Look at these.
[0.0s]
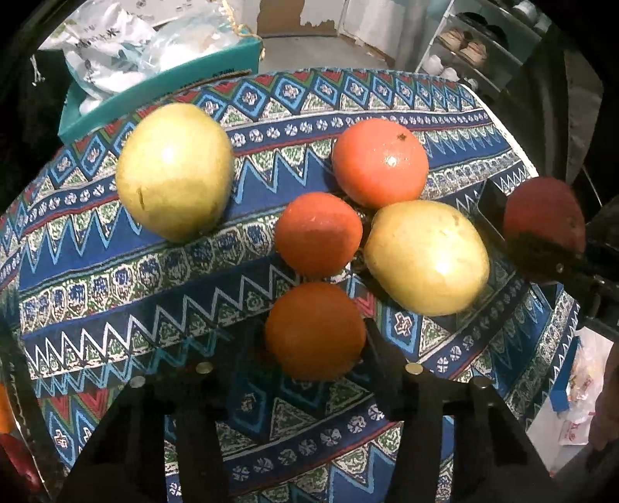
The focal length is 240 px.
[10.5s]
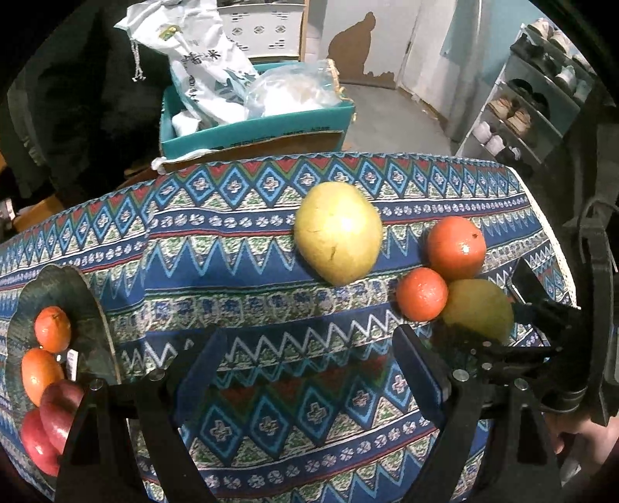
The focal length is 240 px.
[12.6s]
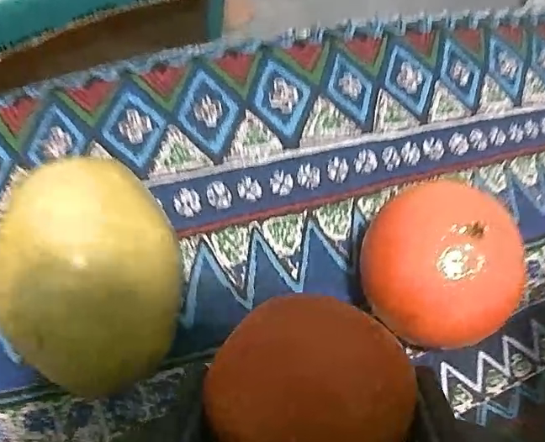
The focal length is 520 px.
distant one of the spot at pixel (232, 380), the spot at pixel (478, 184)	spot at pixel (478, 184)
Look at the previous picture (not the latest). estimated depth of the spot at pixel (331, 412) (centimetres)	15
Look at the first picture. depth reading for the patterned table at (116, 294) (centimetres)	10
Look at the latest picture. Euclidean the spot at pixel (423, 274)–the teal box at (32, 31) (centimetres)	33
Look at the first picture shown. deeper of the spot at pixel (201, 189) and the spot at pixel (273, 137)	spot at pixel (273, 137)
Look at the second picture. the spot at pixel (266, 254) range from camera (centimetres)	20
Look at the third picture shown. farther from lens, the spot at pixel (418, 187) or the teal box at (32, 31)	teal box at (32, 31)
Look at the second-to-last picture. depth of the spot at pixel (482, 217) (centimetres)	27
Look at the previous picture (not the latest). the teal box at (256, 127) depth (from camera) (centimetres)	33
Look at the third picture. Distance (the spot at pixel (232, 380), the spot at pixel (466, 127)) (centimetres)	22
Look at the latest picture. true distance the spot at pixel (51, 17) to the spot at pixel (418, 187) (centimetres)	31
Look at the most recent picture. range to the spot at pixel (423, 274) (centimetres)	17
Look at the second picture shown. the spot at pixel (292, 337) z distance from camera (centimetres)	17
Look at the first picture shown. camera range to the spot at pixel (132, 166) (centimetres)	8
